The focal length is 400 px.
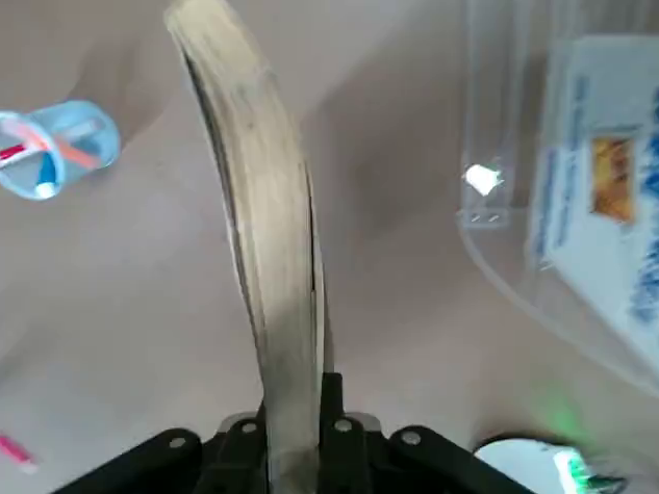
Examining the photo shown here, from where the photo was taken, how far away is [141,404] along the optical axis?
0.762m

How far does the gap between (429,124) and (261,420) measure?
36.4 cm

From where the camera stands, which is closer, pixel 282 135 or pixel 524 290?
pixel 282 135

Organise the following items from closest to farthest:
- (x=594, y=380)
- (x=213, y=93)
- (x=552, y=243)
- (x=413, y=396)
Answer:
1. (x=213, y=93)
2. (x=552, y=243)
3. (x=594, y=380)
4. (x=413, y=396)

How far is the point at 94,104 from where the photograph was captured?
46.9 cm

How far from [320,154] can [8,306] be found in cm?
62.8

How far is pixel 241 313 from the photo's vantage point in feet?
1.950

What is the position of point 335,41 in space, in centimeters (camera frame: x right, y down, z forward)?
(0.6, -19.9, 38.8)

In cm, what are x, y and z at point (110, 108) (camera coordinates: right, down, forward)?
(-25.5, -16.1, 46.8)

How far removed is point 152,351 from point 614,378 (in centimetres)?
69.3

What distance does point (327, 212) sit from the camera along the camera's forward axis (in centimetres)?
48.4

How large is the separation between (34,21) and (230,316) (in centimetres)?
42.1

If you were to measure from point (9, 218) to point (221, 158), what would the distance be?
0.656 metres

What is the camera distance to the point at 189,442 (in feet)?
0.349

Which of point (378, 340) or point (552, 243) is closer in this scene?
point (552, 243)

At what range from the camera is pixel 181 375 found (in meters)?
0.694

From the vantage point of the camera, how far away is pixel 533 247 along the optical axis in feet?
1.194

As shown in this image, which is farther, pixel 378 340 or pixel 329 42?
pixel 378 340

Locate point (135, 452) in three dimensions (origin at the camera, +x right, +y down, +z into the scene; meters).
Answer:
(-0.048, 0.052, 0.100)

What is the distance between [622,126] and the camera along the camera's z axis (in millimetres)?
230

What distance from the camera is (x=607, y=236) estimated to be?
0.846ft

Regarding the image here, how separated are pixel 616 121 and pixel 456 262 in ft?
0.878

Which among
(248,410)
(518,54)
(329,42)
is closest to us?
(518,54)
